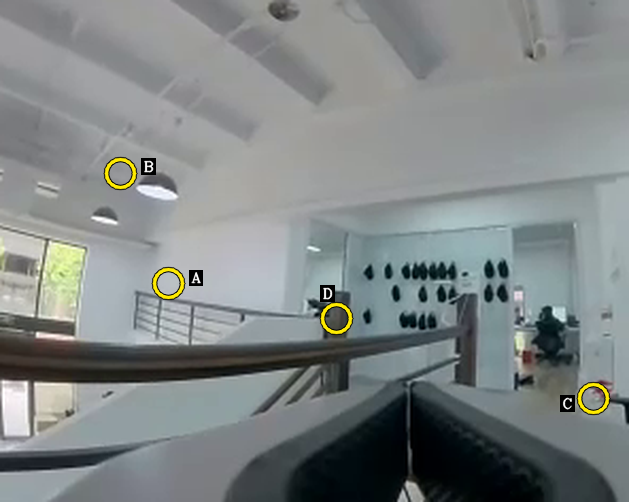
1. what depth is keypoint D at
approximately 324 cm
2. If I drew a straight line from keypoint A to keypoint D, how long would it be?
approximately 378 cm
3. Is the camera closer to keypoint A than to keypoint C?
no
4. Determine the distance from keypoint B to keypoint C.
approximately 748 cm
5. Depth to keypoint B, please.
approximately 576 cm
